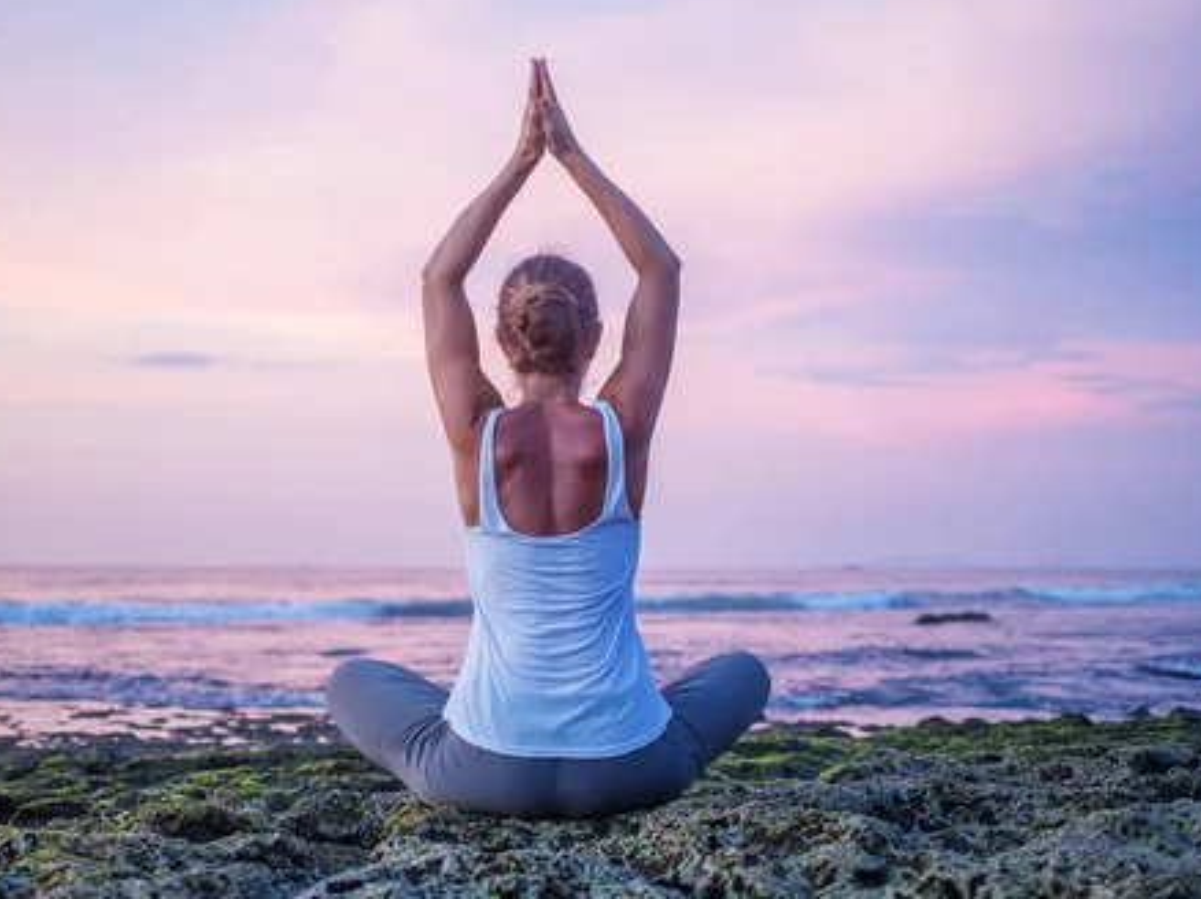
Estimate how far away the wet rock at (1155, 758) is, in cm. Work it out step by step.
Edge pixels: (1127, 759), (1191, 759)
Actual size ≈ 25.7 cm
Size in pixels = 1191 - 1127 = 64 px
Focal length ≈ 1260 px
Depth = focal length * actual size / size in pixels = 1260 * 25.7 / 64 = 506.0 cm
